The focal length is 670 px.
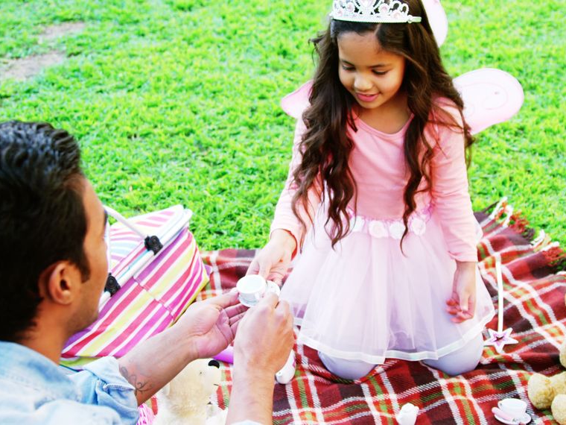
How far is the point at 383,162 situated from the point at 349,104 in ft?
0.75

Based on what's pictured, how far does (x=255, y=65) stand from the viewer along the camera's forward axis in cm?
472

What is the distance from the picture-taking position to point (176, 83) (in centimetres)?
456

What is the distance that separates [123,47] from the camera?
5026mm

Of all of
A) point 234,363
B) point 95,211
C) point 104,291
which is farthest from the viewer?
point 104,291

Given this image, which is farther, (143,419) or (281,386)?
(281,386)

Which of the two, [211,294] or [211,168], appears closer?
[211,294]

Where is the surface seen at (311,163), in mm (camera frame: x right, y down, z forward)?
(98, -168, 2309)

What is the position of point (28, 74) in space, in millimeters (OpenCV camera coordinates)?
(-1812, -984, 4773)

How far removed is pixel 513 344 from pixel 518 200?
0.96m

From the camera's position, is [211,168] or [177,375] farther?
[211,168]

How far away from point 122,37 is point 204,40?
0.63 metres

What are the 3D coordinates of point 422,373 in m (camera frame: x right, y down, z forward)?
(0.55, 0.63, 2.63)

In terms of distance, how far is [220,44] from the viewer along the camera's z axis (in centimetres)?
499

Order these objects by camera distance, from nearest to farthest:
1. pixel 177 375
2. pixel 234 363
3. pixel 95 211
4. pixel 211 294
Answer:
pixel 95 211, pixel 234 363, pixel 177 375, pixel 211 294

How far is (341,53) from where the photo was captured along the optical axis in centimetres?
203

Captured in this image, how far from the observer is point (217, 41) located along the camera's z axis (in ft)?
16.5

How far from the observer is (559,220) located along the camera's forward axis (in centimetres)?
330

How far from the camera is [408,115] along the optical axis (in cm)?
221

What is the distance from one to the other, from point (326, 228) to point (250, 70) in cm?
243

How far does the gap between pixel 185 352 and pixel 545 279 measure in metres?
1.80

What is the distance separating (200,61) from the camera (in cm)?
479

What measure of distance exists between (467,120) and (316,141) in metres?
0.55
